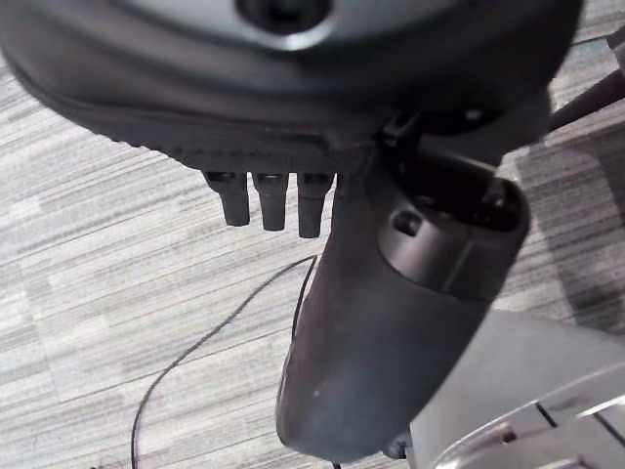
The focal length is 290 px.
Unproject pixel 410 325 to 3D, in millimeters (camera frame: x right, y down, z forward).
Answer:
(20, 17, 61)

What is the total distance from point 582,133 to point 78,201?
1017mm

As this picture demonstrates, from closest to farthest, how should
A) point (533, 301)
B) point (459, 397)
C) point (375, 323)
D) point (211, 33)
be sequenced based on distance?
1. point (211, 33)
2. point (375, 323)
3. point (459, 397)
4. point (533, 301)

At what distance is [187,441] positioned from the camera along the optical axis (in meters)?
0.584

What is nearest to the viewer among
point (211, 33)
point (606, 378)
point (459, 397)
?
point (211, 33)

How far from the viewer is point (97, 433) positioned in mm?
596

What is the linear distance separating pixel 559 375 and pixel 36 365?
0.868m

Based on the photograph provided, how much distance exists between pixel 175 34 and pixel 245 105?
12 millimetres

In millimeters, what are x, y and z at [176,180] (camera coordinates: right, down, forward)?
(-282, -131, 603)

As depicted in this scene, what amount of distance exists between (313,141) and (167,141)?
0.031 metres

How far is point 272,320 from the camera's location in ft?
1.899

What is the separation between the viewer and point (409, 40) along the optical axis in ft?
0.125

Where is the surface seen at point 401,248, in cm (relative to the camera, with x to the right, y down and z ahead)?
(1.7, 0.1, 5.7)

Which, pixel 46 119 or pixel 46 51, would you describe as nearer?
pixel 46 51

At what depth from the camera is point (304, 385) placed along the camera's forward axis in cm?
10.0

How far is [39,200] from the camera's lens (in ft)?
2.044

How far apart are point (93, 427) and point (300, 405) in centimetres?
73.8

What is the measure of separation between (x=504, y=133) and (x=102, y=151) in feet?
2.498

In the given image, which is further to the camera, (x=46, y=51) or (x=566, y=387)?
(x=566, y=387)

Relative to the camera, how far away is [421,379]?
70mm

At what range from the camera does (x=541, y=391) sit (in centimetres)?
12.9

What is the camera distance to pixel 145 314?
598mm
